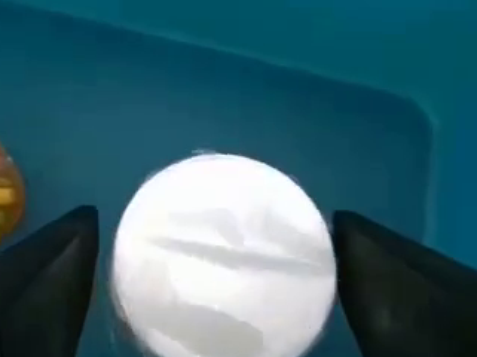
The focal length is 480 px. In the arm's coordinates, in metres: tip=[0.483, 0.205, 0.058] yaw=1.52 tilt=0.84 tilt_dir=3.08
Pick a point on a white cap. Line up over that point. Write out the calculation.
White cap: at (222, 264)
Where the gripper would land: (216, 233)
Gap right in the image ≈ 0.000 m
Gap up in the image ≈ -0.011 m
Image right, in the arm's axes = (cos(yaw), sin(yaw)) = (cos(1.52), sin(1.52)) = (0.051, 0.999)
Image up, in the arm's axes = (-sin(yaw), cos(yaw)) = (-0.999, 0.051)
Move = gap right × image right + gap up × image up = 0.000 × (0.051, 0.999) + (-0.011) × (-0.999, 0.051) = (0.011, -0.001) m
Target = tip + move = (0.483, 0.205) + (0.011, -0.001) = (0.494, 0.204) m
Length of the move = √(0.011² + (-0.001)²) = 0.011 m
Lined up already (within 0.02 m)? 0.011 < 0.02, so yes
